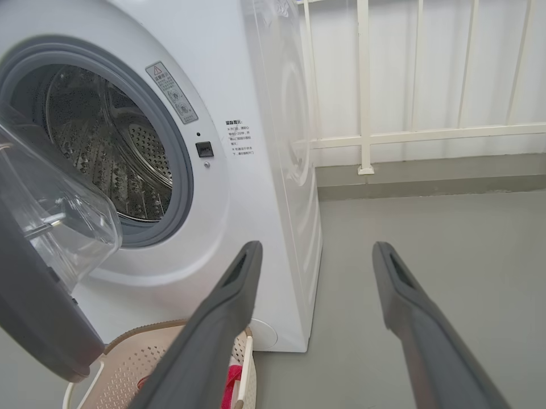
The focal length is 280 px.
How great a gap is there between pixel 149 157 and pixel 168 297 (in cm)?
45.0

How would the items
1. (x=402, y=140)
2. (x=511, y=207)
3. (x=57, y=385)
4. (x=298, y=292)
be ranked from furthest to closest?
(x=402, y=140) → (x=511, y=207) → (x=57, y=385) → (x=298, y=292)

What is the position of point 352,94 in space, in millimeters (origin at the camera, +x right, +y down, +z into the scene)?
(361, -507, 1287)

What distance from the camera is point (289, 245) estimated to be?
0.468m

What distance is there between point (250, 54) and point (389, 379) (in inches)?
23.05

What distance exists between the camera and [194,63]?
1.167 feet

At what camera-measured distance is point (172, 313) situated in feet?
1.897

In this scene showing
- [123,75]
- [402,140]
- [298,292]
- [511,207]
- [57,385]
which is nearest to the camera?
[123,75]

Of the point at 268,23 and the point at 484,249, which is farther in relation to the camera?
the point at 484,249

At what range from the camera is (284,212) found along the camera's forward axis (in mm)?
445

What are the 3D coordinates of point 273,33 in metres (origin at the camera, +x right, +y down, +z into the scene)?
(0.001, -0.254, 0.436)

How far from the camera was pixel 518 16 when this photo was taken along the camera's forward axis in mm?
954

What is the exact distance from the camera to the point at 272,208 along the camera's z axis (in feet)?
1.370

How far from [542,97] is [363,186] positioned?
0.810m

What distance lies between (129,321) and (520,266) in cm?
99.5

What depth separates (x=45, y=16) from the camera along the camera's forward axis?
0.389 metres

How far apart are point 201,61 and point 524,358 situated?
2.444 feet

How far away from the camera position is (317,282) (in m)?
0.756

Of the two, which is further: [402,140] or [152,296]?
[402,140]

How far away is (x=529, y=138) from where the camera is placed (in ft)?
3.755

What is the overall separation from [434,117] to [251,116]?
45.49 inches

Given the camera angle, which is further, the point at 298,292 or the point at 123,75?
the point at 298,292

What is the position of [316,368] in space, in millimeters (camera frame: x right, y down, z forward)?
(87, 339, 544)
